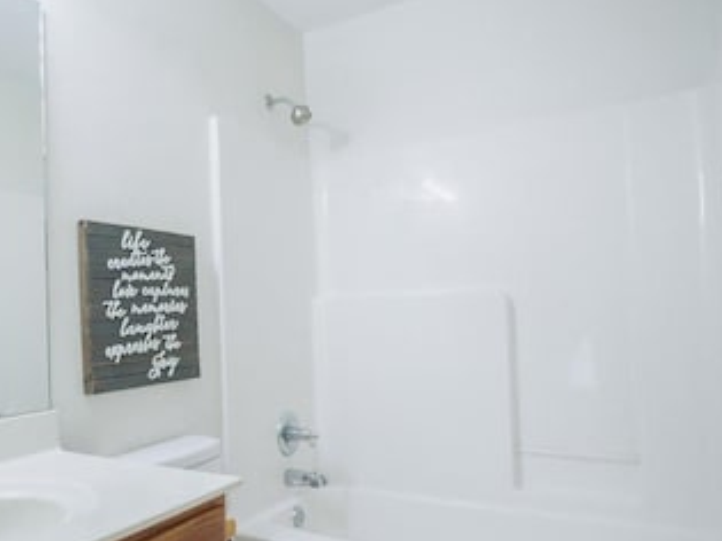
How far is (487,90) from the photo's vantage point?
8.26 ft

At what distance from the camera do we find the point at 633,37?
2.35m

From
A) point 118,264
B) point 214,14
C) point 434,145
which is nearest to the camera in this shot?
point 118,264

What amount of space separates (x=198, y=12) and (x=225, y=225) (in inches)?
30.8

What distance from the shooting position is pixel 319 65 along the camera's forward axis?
109 inches

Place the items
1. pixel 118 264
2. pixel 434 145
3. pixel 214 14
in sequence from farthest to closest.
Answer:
pixel 434 145 → pixel 214 14 → pixel 118 264

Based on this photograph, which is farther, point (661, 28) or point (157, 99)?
point (661, 28)

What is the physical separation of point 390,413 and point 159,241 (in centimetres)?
131

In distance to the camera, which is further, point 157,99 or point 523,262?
point 523,262

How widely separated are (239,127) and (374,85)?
764 mm

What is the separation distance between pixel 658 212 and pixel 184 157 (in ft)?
5.48

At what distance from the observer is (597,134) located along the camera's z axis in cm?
235

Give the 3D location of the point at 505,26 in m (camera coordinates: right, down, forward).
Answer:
(0.53, -0.97, 2.51)

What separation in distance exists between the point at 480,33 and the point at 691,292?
1268 mm

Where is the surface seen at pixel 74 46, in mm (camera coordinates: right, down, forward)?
(-800, -621, 1454)

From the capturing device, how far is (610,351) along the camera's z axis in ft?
7.49

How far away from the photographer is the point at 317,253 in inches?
106

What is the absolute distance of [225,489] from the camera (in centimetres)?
98

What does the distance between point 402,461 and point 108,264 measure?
156cm

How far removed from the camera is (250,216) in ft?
7.20

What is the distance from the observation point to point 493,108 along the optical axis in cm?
250

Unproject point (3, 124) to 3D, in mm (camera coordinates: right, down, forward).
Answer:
(-861, -353, 1215)

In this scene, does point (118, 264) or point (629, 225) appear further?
point (629, 225)
